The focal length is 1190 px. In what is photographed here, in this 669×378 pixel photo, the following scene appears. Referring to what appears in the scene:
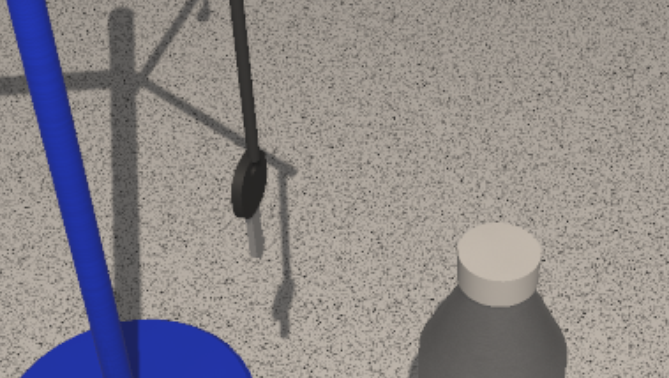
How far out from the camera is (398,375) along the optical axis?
1.982ft

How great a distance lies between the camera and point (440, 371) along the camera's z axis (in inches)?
17.51

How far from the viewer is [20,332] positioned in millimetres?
639

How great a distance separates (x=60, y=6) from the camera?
0.88 metres
